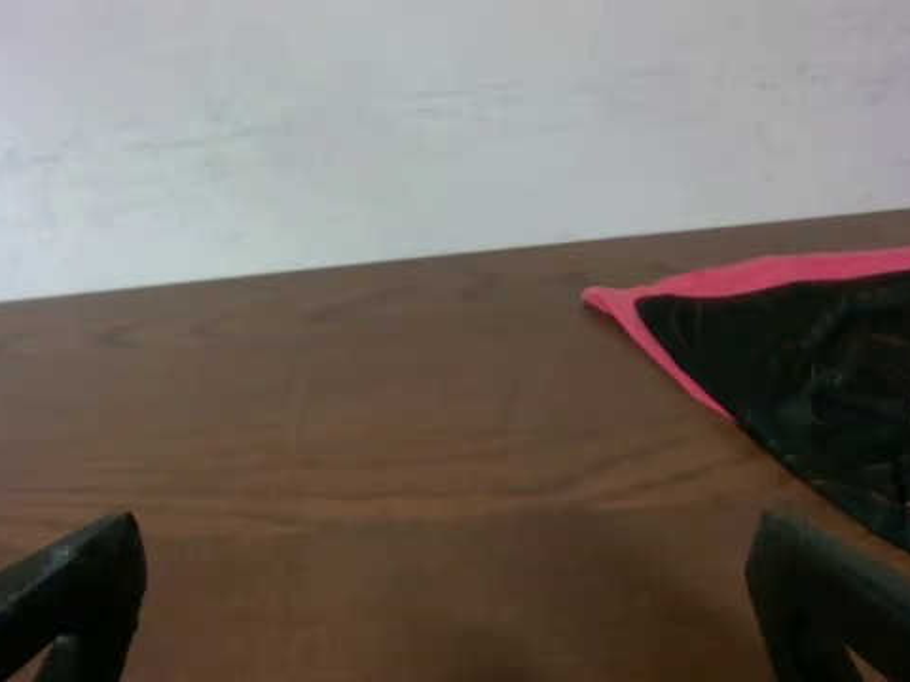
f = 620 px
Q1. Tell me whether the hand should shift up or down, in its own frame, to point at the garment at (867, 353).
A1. Down

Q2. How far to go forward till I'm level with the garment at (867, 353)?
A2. 28.0 cm

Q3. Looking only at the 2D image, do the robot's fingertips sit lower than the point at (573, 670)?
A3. Nope

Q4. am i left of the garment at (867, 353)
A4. Yep

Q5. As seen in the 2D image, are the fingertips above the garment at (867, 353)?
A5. Nope

